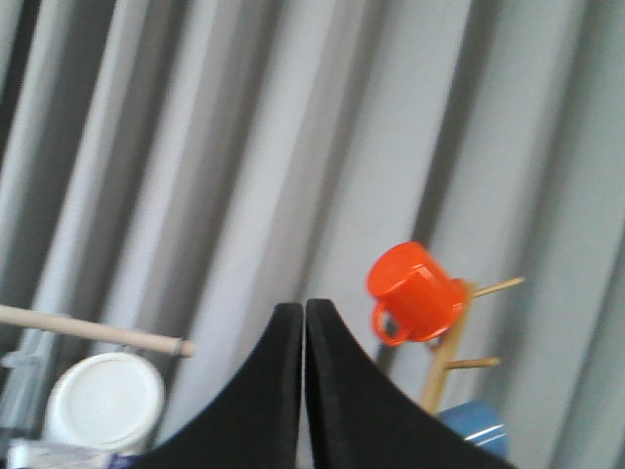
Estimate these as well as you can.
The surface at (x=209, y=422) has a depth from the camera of 6.8 centimetres.
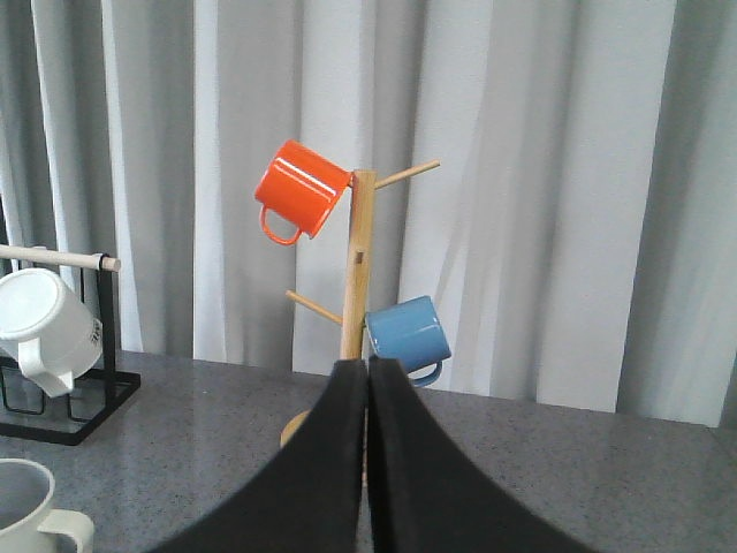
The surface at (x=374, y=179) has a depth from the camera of 51.7 centimetres.
